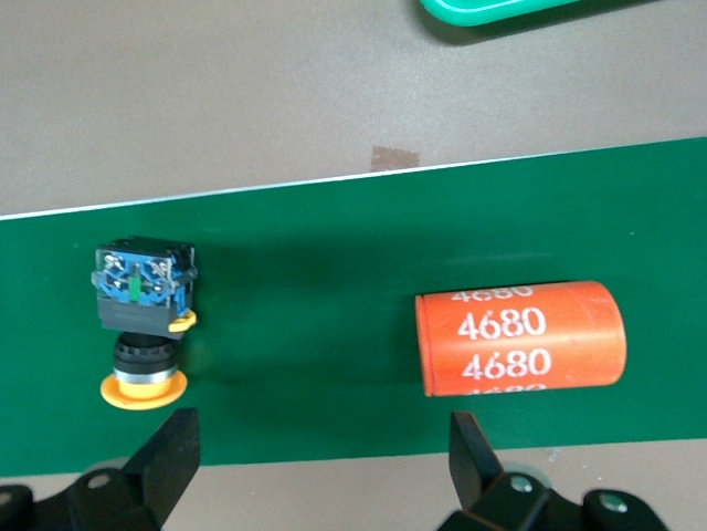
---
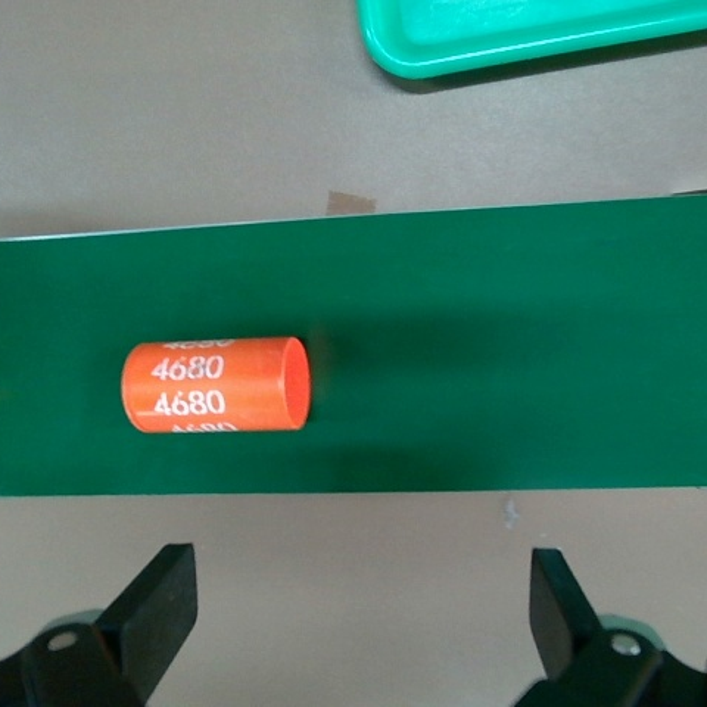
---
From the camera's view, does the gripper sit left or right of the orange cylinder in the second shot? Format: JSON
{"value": "right"}

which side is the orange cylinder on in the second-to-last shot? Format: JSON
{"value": "right"}

